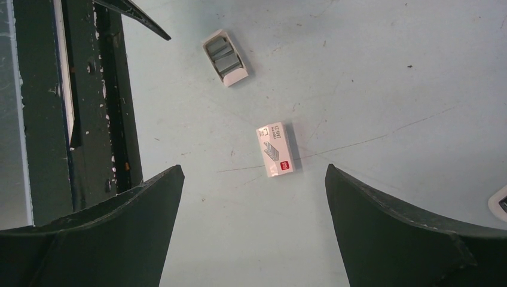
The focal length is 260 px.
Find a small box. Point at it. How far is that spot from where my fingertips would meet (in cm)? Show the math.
Where the fingertips would meet: at (252, 172), depth ≈ 14.9 cm
Small box: at (271, 134), depth ≈ 27.2 cm
Forward = object depth − fingertip depth = 27.2 − 14.9 = 12.3 cm
Right of the fingertips ≈ 1.8 cm
Down from the fingertips ≈ -2.6 cm
Straight-line distance = √(forward² + right² + down²) = √(12.3² + 1.8² + (-2.6)²) = 12.7 cm
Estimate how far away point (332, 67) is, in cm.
29.1
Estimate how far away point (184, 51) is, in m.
0.318
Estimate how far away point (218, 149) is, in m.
0.302
